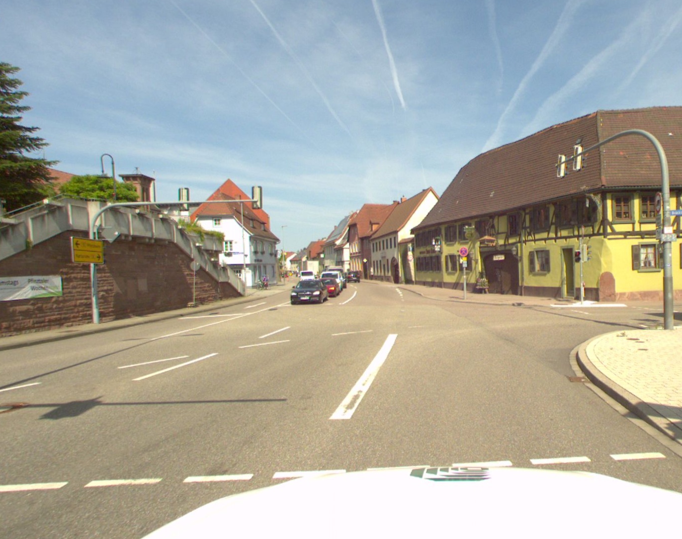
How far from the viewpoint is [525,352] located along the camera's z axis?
9674 mm

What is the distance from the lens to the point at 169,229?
30221 millimetres

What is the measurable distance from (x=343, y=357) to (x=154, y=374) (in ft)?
11.3

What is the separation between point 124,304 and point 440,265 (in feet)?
85.7

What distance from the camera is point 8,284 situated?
1959 cm

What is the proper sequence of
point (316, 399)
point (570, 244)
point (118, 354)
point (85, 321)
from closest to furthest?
point (316, 399)
point (118, 354)
point (85, 321)
point (570, 244)

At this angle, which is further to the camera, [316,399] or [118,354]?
[118,354]

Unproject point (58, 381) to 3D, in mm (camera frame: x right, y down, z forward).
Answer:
(-4439, 1827, 9015)

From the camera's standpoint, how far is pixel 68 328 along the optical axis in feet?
73.6

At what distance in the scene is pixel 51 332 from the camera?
20.8m

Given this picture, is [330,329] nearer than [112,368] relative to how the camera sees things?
No

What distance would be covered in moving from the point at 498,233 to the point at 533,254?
14.2 ft

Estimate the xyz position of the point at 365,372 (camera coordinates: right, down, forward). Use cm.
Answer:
(50, 179, 854)

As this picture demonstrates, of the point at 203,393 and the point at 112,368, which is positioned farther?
the point at 112,368

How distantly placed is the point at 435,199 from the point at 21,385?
52.7 meters

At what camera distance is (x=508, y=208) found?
1314 inches

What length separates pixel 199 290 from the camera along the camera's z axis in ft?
116

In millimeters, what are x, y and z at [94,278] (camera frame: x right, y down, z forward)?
(-10129, 406, 23494)

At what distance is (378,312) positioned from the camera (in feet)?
78.5

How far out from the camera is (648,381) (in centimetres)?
600

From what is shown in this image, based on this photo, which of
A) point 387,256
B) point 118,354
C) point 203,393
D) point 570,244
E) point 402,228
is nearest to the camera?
point 203,393

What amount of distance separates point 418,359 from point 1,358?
10807mm

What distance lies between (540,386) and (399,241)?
51.0 m
